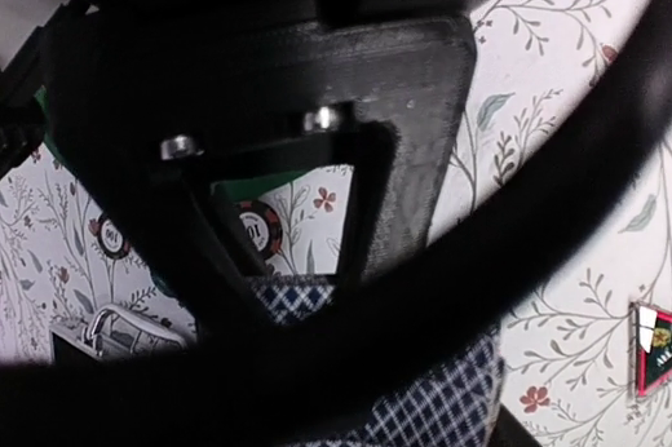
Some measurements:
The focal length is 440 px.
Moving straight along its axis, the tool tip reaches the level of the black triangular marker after 7.3 cm.
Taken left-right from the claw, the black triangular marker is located 19.4 cm right.
